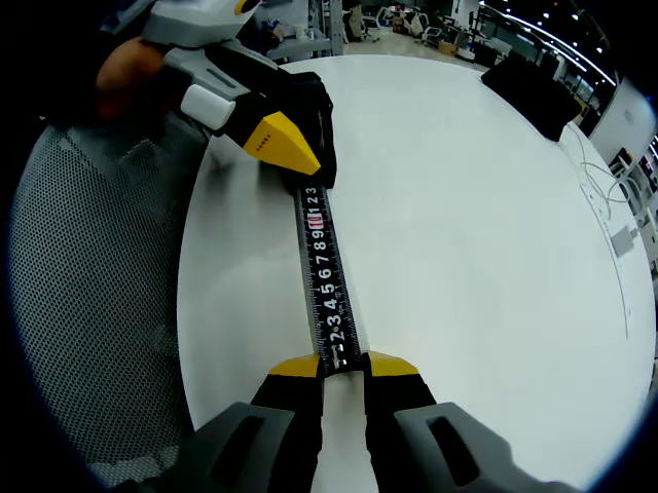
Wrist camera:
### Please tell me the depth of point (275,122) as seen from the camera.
109 mm.

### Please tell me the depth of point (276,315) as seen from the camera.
138 mm.

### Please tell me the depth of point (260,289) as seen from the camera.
145 mm.

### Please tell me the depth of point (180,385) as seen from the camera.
116 mm.

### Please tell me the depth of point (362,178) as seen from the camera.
180 mm.

